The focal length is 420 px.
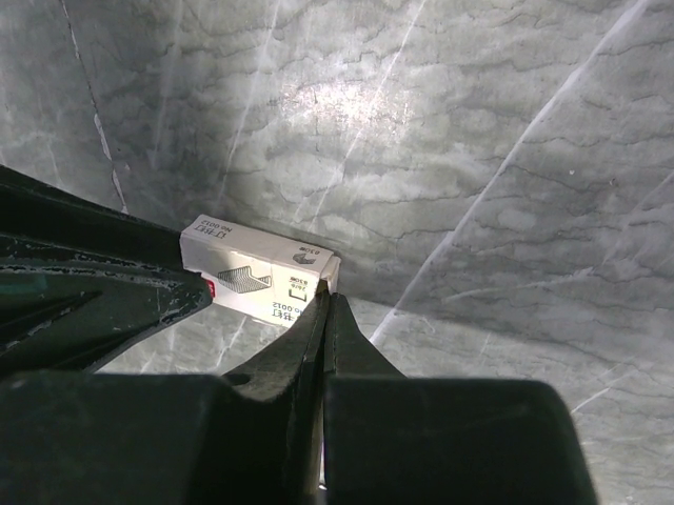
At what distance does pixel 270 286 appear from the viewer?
147 millimetres

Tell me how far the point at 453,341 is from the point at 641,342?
0.058 meters

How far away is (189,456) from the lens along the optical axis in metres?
0.030

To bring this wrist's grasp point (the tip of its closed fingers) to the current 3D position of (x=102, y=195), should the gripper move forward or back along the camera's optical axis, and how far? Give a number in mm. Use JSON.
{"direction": "forward", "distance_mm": 29}

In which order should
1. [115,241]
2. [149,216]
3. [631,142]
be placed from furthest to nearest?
[149,216] → [115,241] → [631,142]

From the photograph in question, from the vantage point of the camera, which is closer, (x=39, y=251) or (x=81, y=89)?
(x=39, y=251)

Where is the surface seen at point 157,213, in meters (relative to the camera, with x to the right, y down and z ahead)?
(-0.078, -0.016, 0.172)

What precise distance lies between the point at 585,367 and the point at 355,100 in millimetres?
116

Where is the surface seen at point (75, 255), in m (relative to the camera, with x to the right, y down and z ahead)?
(-0.074, 0.001, 0.113)

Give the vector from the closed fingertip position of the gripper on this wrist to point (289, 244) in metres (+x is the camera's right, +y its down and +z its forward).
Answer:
(-0.015, -0.021, 0.001)

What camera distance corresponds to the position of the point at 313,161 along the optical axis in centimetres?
13.3

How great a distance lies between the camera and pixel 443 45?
102 mm

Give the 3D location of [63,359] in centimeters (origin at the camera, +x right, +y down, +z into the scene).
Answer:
(-8.2, 3.2, 11.9)

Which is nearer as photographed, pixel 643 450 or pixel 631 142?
pixel 631 142

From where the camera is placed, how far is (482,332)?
0.147 m

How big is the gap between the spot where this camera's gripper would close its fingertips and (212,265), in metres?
0.045

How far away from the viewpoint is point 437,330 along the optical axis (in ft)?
0.504

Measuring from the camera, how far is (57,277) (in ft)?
0.348

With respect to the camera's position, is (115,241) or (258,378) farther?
(115,241)

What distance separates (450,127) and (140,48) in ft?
0.333

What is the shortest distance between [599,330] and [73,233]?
17.4cm

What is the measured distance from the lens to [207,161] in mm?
148

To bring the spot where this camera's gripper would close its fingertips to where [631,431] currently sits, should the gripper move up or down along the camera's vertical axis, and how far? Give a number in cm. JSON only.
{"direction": "down", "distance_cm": 4.7}

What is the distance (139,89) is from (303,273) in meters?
0.085

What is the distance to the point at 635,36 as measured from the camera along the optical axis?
0.088 m

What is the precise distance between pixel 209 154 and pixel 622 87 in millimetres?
123

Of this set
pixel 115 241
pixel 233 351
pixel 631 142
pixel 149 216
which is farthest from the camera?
pixel 233 351
